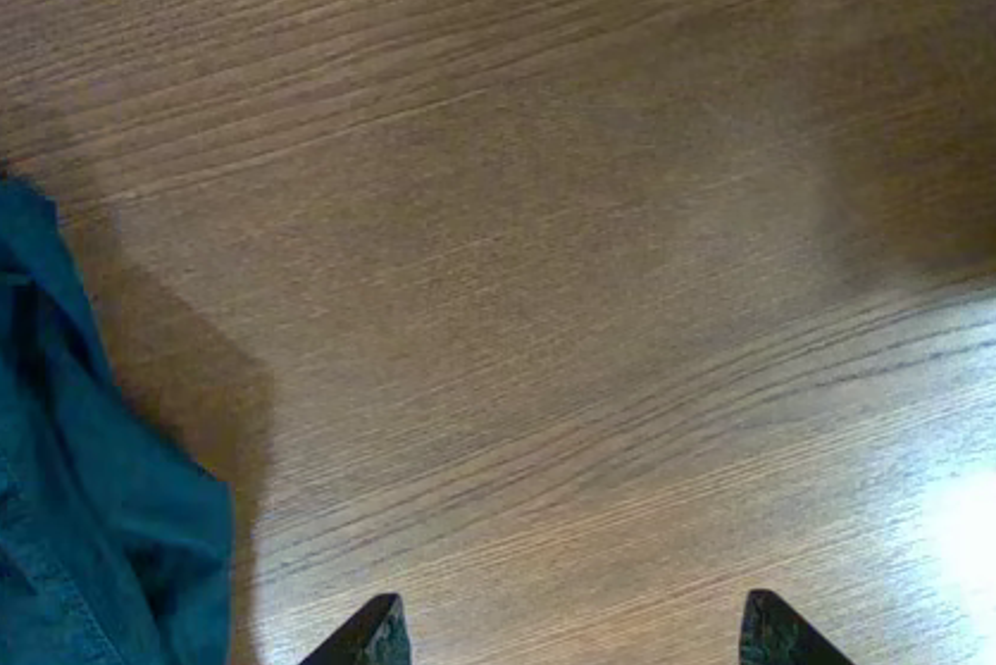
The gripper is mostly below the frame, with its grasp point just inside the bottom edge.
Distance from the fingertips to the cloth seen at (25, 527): 25.5 centimeters.
